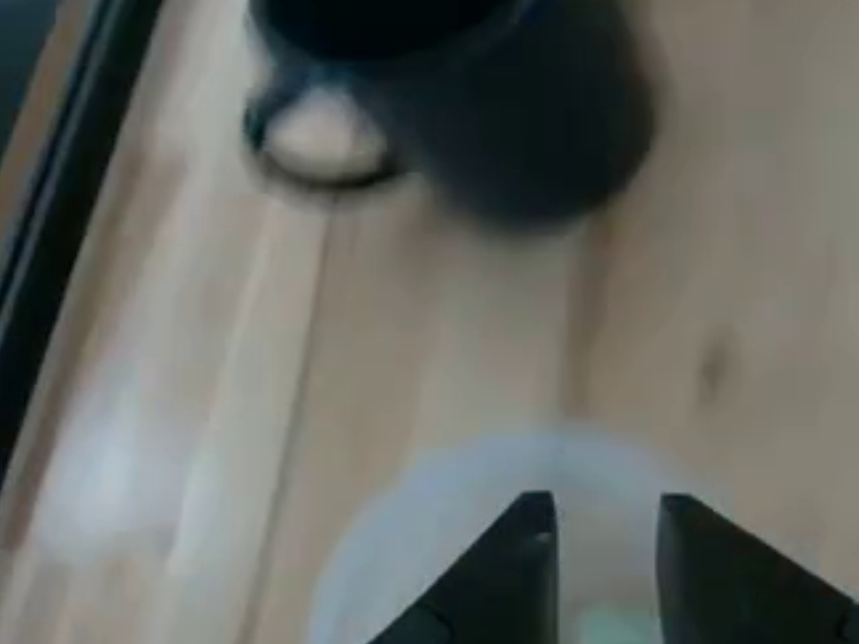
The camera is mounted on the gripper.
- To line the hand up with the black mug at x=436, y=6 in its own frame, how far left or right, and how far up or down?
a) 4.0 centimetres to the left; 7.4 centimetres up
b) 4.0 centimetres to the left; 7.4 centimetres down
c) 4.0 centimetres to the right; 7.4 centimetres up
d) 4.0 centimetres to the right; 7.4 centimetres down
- a
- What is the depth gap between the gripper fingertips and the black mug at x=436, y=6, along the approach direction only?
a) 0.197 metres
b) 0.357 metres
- a
